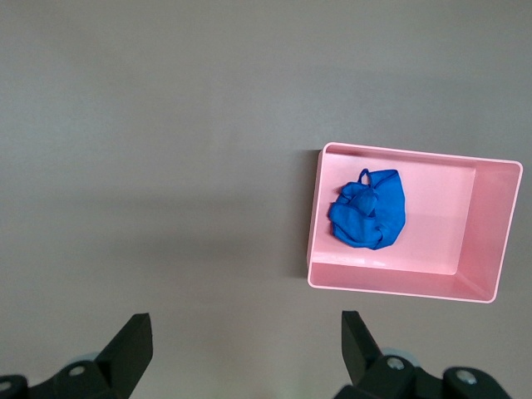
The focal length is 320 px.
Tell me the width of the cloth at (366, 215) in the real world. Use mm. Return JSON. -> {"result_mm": 140}
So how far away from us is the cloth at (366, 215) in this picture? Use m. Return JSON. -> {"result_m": 0.583}
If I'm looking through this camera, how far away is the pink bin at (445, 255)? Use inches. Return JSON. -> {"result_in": 25.1}
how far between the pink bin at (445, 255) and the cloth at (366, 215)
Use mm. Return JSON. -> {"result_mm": 201}
